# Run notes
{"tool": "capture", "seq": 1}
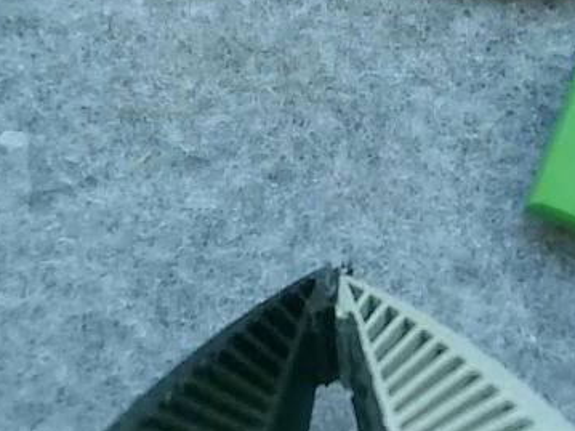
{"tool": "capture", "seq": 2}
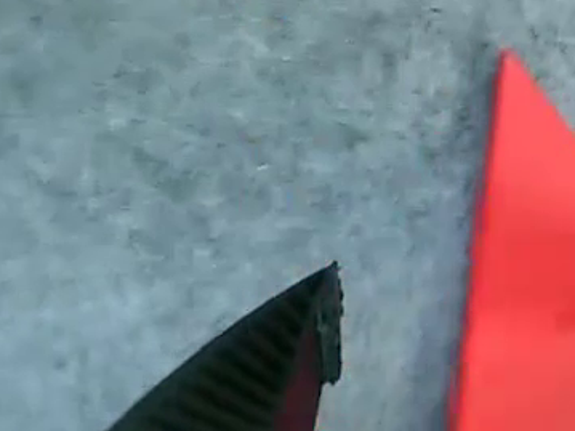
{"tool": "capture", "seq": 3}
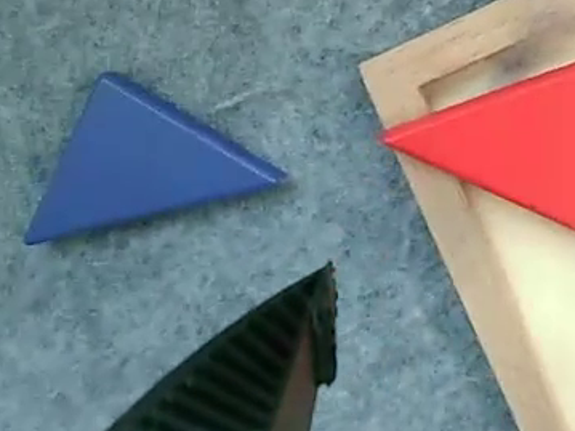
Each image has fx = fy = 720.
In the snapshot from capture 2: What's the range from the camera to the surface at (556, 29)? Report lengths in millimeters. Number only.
116
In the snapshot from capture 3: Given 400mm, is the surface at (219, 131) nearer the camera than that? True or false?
True
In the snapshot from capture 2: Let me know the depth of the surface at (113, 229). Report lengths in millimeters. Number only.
143
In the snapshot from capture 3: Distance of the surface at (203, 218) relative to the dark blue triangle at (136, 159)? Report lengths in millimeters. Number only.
21
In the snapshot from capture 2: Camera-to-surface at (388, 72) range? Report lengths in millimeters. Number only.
124
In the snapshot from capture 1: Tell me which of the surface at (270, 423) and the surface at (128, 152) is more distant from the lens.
surface at (128, 152)
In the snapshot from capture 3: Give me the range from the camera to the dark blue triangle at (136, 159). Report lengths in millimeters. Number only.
169
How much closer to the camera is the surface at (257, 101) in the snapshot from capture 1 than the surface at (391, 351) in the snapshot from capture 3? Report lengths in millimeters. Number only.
32
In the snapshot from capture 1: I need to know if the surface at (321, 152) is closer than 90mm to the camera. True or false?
False
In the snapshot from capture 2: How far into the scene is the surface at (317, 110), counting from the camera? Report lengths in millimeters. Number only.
129
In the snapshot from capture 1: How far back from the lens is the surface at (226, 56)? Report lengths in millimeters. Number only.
143
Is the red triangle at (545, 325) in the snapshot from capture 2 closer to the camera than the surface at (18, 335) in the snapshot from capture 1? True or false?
True
